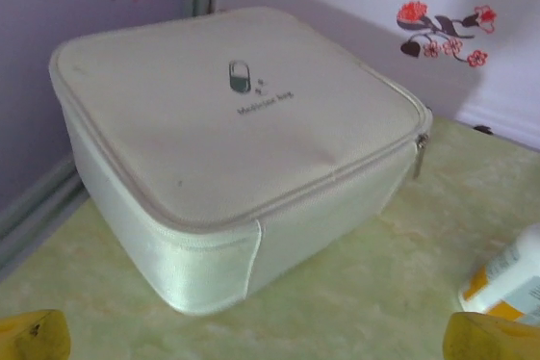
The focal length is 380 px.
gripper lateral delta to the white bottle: right 177 mm
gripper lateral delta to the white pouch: left 17 mm
